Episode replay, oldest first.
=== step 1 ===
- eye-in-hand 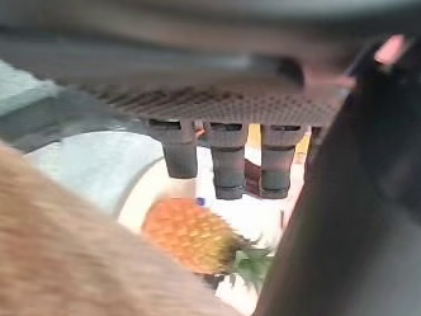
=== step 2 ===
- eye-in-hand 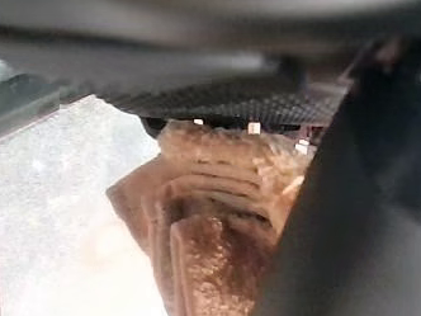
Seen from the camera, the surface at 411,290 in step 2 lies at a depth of 4.9 centimetres.
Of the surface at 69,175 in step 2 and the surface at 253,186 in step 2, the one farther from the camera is the surface at 69,175 in step 2.
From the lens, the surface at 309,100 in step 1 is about 7.3 centimetres away.
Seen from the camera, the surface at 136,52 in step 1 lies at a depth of 5.8 centimetres.
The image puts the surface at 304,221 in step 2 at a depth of 5.9 centimetres.
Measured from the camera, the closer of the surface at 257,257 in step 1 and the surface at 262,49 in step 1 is the surface at 262,49 in step 1.
